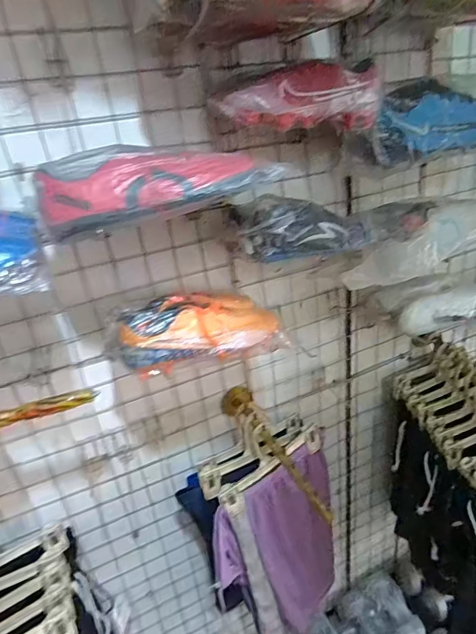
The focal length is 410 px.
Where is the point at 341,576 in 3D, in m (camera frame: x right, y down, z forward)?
(0.311, 0.782, 1.240)

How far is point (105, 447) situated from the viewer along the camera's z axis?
30.15 inches

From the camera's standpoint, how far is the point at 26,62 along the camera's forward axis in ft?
1.711

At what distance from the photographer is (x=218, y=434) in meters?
0.870

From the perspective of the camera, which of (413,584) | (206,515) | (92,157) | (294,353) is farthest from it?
(413,584)

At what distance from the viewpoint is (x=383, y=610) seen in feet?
4.020

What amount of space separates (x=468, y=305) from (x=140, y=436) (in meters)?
0.683

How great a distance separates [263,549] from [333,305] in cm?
52.7

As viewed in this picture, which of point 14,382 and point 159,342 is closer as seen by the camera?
point 159,342

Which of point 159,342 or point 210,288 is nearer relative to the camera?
point 159,342

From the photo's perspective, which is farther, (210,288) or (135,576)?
(135,576)

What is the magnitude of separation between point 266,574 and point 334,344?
0.503 m

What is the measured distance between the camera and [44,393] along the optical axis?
26.58 inches

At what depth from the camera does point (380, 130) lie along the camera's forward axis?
1.960 ft

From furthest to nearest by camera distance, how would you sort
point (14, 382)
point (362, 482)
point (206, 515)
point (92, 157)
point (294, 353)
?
point (362, 482) → point (294, 353) → point (206, 515) → point (14, 382) → point (92, 157)

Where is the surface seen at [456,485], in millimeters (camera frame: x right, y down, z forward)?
(446, 344, 838)

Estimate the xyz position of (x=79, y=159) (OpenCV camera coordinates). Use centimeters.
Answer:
(-18.4, -18.3, 47.9)

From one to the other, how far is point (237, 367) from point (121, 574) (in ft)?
1.734

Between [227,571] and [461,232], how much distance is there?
2.498 feet

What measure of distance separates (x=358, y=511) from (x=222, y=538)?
54.3cm

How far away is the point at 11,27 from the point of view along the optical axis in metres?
0.504

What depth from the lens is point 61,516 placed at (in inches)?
30.33

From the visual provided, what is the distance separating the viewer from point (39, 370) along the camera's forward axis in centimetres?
66.1
